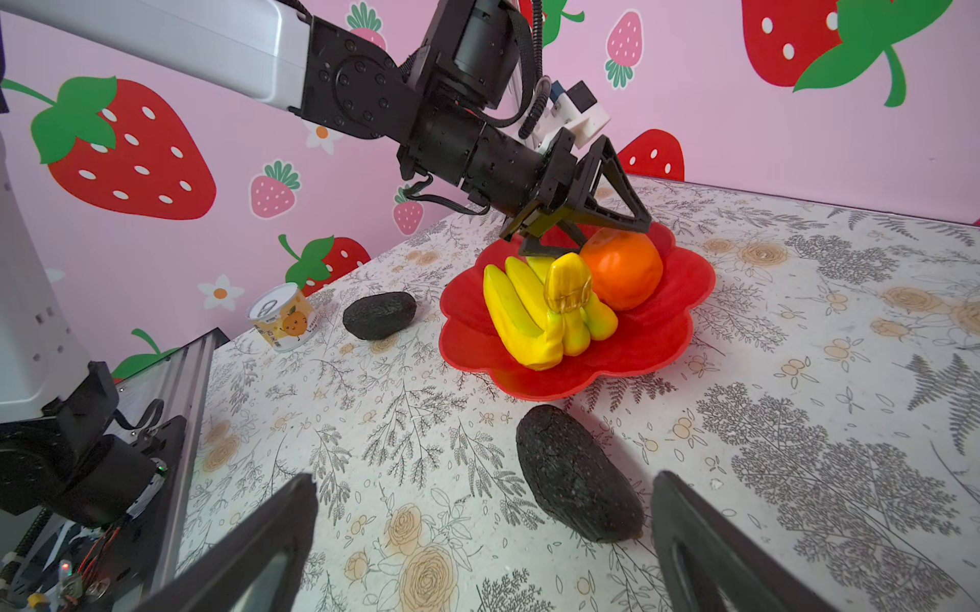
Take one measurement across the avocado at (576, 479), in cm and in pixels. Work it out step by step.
Actual size ~ 5.0 cm
Edge pixels: (542, 508), (605, 456)
Apparent size = sqrt((605 - 542)**2 + (508 - 456)**2) = 82 px
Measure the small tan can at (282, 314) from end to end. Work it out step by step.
Actual size ~ 8.8 cm
Edge pixels: (266, 293), (303, 342)
Apparent size = sqrt((303 - 266)**2 + (342 - 293)**2) = 61 px
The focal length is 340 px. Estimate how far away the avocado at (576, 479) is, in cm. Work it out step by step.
Depth = focal length * actual size / apparent size = 340 * 5.0 / 82 = 20.7 cm
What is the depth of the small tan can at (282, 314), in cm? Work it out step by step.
Depth = focal length * actual size / apparent size = 340 * 8.8 / 61 = 49.0 cm
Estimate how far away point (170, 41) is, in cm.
18.8
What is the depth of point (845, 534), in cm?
18.5
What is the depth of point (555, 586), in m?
0.204
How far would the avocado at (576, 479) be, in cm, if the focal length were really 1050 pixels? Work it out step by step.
Depth = focal length * actual size / apparent size = 1050 * 5.0 / 82 = 64.0 cm
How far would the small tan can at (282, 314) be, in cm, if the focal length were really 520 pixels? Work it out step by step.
Depth = focal length * actual size / apparent size = 520 * 8.8 / 61 = 75.0 cm
